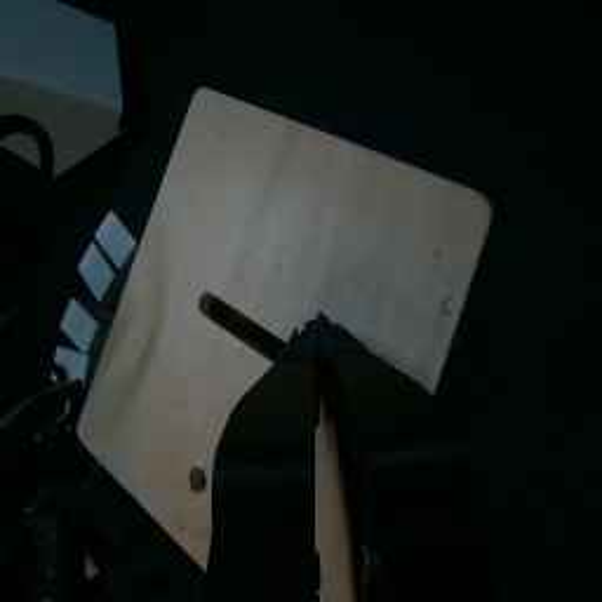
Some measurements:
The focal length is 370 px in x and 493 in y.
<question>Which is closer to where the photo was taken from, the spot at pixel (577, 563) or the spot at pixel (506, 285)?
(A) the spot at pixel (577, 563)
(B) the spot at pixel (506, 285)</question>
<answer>A</answer>
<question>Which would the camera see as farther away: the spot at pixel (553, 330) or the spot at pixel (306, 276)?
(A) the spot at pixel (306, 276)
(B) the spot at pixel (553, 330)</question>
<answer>B</answer>
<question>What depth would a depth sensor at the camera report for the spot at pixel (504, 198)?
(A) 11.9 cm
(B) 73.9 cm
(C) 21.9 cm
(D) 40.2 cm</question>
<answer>C</answer>
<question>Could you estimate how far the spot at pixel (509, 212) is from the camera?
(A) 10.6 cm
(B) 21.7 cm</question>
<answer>B</answer>
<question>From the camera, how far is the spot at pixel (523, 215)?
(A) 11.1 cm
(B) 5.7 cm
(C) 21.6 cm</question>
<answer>C</answer>
